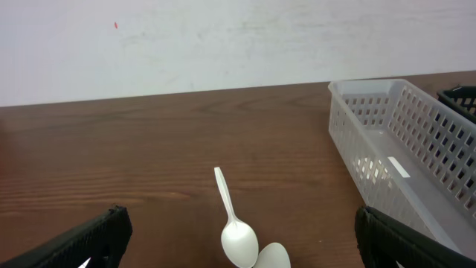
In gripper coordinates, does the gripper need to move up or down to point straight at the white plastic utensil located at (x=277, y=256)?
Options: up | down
down
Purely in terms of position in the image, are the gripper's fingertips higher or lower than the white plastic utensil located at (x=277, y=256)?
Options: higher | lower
higher
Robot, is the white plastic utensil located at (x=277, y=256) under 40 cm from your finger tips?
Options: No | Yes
Yes
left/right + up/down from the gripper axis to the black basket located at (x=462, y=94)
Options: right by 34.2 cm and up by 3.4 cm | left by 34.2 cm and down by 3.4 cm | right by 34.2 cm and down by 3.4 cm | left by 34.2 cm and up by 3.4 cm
right by 34.2 cm and down by 3.4 cm
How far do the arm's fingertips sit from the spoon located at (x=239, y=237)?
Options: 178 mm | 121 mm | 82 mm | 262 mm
178 mm
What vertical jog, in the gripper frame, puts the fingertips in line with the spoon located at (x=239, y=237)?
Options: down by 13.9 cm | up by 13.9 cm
down by 13.9 cm
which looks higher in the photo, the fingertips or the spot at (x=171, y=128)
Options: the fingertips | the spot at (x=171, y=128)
the spot at (x=171, y=128)
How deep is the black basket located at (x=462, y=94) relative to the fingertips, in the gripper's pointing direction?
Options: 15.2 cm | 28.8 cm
28.8 cm
